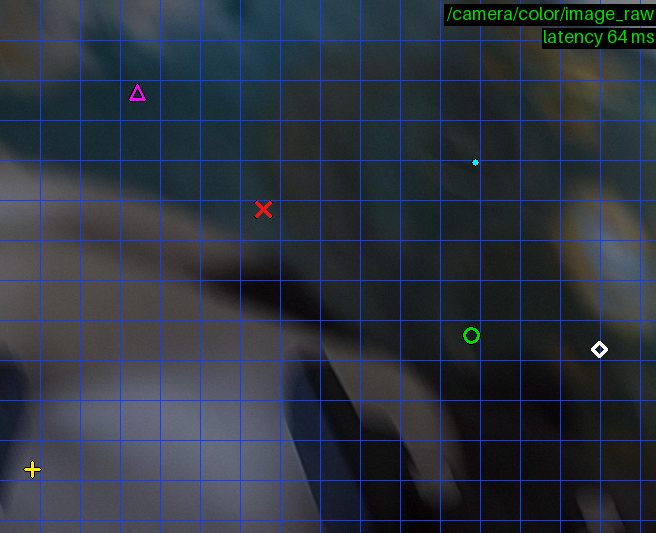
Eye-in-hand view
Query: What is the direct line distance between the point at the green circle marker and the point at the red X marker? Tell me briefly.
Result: approx 11.1 cm
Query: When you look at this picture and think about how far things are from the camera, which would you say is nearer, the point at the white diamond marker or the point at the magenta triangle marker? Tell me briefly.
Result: The point at the white diamond marker.
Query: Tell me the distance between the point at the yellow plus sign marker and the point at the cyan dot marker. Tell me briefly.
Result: Roughly 26.5 cm in a straight line.
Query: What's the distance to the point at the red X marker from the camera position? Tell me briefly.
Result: 27.4 cm or so.
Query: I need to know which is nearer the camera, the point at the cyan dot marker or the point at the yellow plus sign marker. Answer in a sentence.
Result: The closer one is the point at the yellow plus sign marker.
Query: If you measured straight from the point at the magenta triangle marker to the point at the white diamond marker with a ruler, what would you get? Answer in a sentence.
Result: They're about 27.5 cm apart.
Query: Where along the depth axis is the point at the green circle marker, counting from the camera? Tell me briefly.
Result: Close to 25.6 cm.
